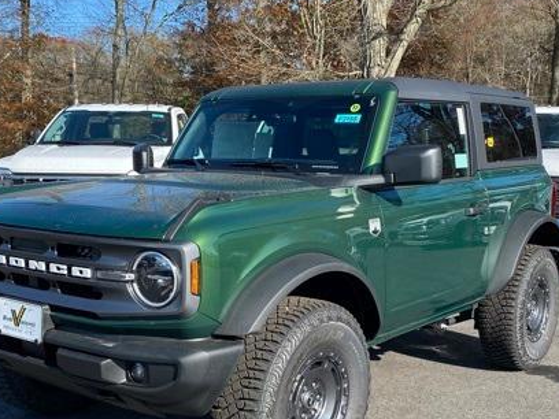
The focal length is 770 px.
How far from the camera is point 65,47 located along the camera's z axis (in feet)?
87.1

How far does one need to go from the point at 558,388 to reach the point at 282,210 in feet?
9.17

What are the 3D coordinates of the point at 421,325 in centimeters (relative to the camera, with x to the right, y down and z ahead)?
(83, 68, 450)

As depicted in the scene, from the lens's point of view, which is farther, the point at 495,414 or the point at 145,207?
the point at 495,414

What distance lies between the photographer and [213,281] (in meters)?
3.07

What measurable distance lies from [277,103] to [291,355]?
1.85m

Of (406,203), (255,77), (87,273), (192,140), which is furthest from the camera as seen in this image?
(255,77)

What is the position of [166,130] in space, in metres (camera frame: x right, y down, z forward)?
(-1.55, -1.08, 10.56)

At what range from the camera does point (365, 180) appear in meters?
4.03

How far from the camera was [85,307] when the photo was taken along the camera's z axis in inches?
126

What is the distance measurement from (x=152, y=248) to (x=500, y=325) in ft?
10.0

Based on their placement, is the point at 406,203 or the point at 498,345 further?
the point at 498,345

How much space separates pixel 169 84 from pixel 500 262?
23.5 meters

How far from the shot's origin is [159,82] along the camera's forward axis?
91.1ft

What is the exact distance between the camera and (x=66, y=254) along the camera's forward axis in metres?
3.29

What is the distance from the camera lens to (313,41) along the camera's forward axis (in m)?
15.4

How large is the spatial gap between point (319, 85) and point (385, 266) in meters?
1.24

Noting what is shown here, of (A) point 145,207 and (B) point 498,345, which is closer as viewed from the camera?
(A) point 145,207

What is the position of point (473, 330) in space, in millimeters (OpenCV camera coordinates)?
(1709, 1070, 6751)

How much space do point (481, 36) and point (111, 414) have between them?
22.7 meters

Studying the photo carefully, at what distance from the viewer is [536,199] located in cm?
565

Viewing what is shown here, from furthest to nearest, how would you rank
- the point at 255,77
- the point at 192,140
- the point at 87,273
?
the point at 255,77
the point at 192,140
the point at 87,273

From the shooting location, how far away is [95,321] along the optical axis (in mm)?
3202
